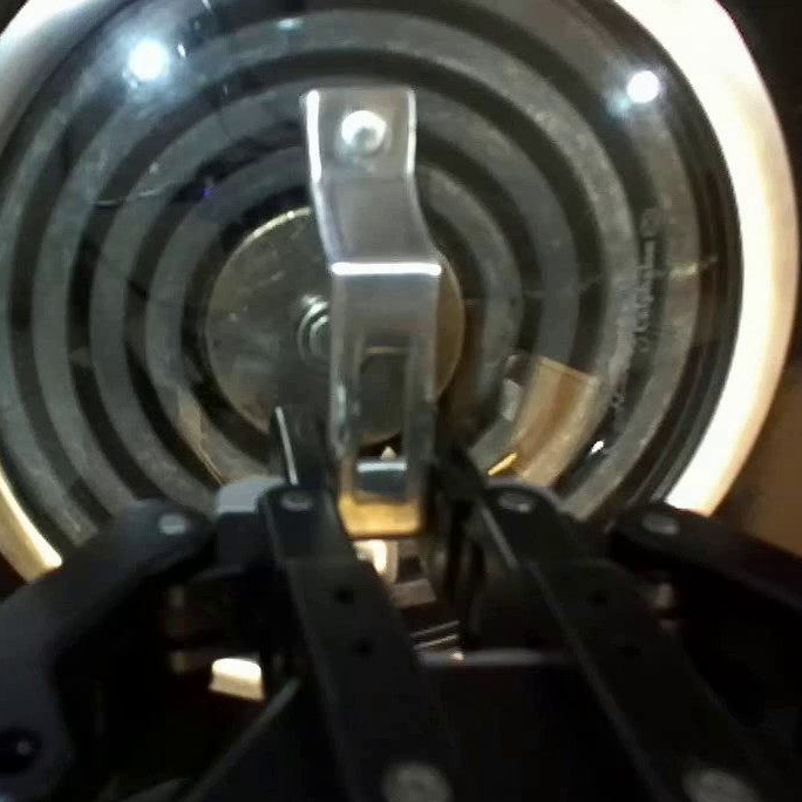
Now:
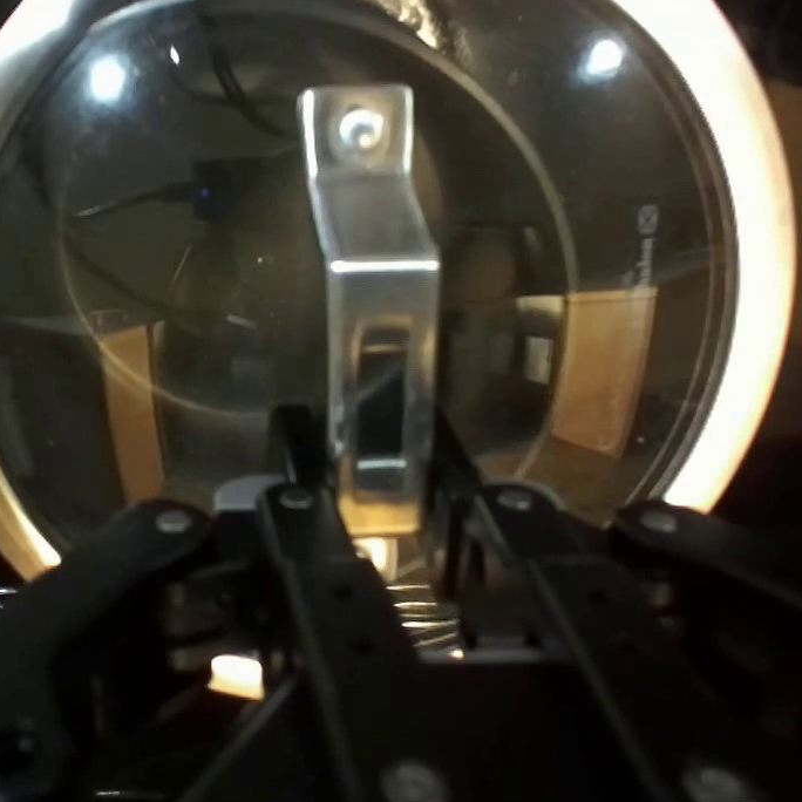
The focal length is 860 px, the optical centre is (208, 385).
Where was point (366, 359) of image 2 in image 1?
moved
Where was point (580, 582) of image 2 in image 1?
on the gripper
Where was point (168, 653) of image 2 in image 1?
on the gripper
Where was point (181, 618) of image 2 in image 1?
on the gripper
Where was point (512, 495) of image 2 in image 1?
on the gripper
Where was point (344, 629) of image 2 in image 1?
on the gripper
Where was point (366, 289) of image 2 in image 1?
moved
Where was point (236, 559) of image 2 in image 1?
on the gripper
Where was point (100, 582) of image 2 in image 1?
on the gripper
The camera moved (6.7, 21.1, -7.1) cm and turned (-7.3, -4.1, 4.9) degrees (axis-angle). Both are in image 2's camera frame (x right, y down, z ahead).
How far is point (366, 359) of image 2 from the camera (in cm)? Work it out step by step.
Same point in image 1: it moved, so can't triangulate
Estimated depth ≈ 13.3 cm
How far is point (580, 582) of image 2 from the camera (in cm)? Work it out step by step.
Same point in image 1: it moves with the camera, so can't triangulate
Estimated depth ≈ 10.2 cm
